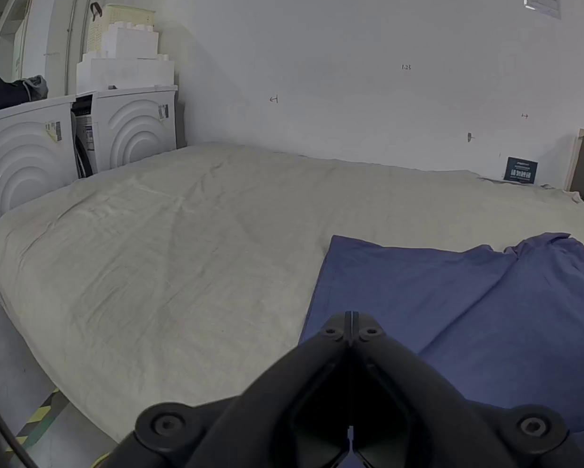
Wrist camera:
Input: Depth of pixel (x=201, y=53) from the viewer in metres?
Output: About 1.281 m.
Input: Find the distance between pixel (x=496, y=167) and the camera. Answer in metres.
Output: Depth: 0.971 m.
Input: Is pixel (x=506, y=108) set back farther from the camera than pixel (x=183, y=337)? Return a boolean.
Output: True
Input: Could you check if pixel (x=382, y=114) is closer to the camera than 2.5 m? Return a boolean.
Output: True
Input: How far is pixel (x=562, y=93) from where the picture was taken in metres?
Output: Maybe 0.663 m.
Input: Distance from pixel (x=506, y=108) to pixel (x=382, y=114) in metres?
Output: My estimate is 0.604 m.
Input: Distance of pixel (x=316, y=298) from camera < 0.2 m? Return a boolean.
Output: False
